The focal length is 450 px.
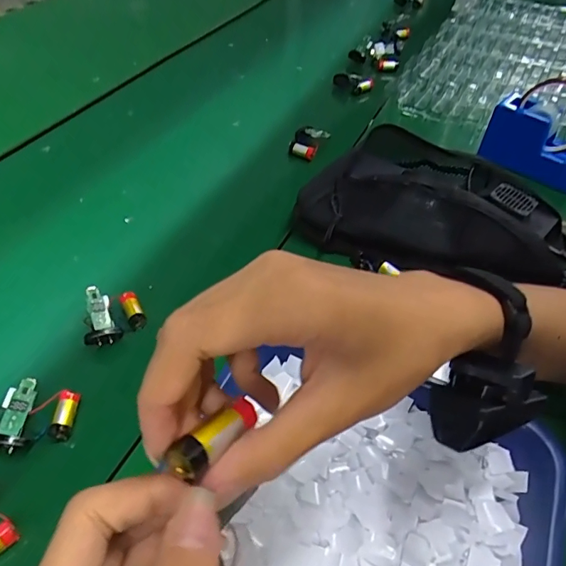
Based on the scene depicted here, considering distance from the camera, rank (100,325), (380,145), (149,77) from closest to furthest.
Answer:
(100,325), (380,145), (149,77)

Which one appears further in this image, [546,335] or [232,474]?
[546,335]

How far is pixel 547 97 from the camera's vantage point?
2.444 ft

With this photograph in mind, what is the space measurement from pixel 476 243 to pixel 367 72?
1.570 feet

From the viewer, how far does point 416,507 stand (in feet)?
0.986

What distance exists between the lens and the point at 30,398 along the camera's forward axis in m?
0.354

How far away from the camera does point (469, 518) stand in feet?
0.988

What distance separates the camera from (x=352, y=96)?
76.5cm

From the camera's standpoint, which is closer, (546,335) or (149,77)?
(546,335)

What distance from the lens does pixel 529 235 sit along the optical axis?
442 millimetres

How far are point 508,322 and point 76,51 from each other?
760 mm

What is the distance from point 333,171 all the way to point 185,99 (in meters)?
0.401

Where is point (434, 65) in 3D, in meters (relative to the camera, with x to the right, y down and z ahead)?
(0.265, -0.380, 0.789)

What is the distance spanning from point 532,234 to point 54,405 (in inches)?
18.06

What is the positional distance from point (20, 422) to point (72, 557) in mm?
243

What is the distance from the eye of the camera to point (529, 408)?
24.7cm

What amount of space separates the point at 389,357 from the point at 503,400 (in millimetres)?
98

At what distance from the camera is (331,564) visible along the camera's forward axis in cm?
27.3

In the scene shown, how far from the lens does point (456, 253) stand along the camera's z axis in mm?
458

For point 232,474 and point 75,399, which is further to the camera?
point 75,399

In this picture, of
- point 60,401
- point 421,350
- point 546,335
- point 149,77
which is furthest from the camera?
point 149,77

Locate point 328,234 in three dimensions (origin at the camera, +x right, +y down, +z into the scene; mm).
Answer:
(49, -53, 488)

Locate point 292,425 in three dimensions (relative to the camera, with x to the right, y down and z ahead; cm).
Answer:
(0.4, 5.3, 16.8)
